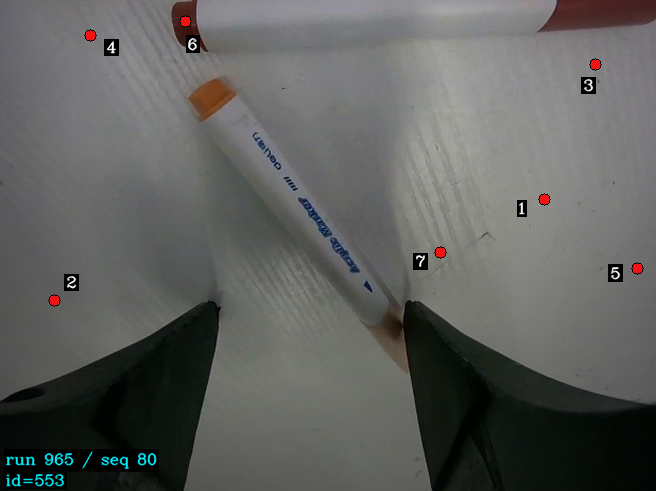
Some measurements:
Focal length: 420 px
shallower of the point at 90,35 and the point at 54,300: point at 90,35
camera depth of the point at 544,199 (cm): 13.3
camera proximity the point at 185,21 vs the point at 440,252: point at 185,21
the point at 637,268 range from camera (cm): 14.7
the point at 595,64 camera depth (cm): 11.4
